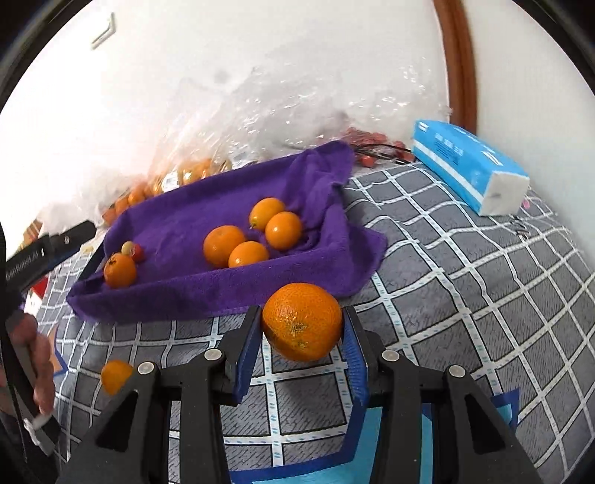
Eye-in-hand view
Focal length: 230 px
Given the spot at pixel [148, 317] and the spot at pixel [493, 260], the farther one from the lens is the spot at pixel [148, 317].
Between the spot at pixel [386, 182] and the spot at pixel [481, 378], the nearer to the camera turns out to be the spot at pixel [481, 378].
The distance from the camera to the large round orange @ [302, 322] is 4 in.
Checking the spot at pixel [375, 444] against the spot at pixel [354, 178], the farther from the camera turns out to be the spot at pixel [354, 178].
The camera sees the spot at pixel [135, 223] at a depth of 12 in.
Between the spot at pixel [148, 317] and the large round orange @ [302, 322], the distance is 6 in.
